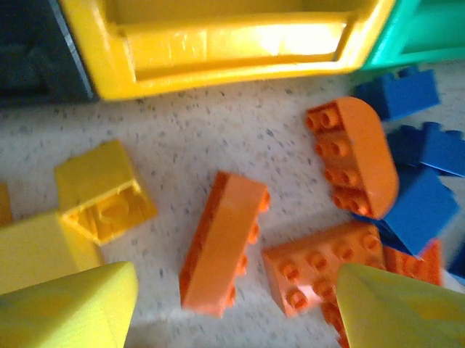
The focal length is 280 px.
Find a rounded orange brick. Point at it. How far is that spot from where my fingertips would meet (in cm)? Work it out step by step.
Where the fingertips would meet: pixel (236, 277), depth ≈ 9.3 cm
Rounded orange brick: pixel (356, 156), depth ≈ 13.7 cm
Ahead = object depth - fingertip depth = 13.7 - 9.3 = 4.4 cm
Right of the fingertips ≈ 5.9 cm
Down from the fingertips ≈ -4.3 cm
Distance = √(ahead² + right² + down²) = √(4.4² + 5.9² + (-4.3)²) = 8.5 cm
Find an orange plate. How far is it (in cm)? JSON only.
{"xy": [320, 272], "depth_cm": 14.9}
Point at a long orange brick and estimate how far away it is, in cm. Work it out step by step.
Position in the image: (221, 243)
Opposite edges: (198, 311), (247, 178)
Size in pixels = √((247 - 198)² + (311 - 178)²) = 142 px
Real size ≈ 6.3 cm
Distance from the camera = focal length · real size / size in pixels = 280 · 6.3 / 142 = 12.4 cm
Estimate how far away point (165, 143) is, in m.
0.148
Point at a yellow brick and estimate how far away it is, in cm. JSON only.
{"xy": [102, 192], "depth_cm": 11.5}
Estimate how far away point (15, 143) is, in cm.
13.3
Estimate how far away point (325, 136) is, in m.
0.155
